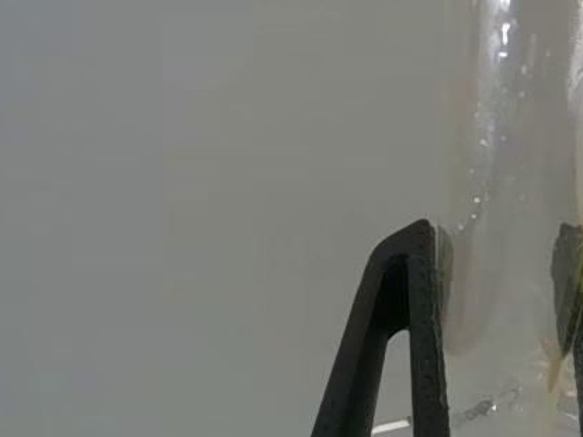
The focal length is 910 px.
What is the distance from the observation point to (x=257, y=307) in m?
0.43

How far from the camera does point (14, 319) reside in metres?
0.45

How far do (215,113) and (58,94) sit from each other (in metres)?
0.08

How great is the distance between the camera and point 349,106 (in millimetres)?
439

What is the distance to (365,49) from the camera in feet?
1.45

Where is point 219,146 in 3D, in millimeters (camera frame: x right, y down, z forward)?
(-32, -33, 446)

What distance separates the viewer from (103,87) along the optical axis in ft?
1.51

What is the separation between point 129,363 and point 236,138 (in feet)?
0.38

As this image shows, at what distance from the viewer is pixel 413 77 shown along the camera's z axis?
1.431 feet

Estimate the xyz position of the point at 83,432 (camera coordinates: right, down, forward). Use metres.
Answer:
(-0.094, 0.099, 0.430)

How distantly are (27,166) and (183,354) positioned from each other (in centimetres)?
11.9

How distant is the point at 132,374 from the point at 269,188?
0.351 feet

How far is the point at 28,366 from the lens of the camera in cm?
44.0

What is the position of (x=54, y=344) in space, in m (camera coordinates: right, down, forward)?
(-0.109, 0.060, 0.440)

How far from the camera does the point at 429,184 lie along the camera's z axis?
1.393ft

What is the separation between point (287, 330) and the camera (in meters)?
0.42

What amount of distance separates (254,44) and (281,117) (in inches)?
1.54
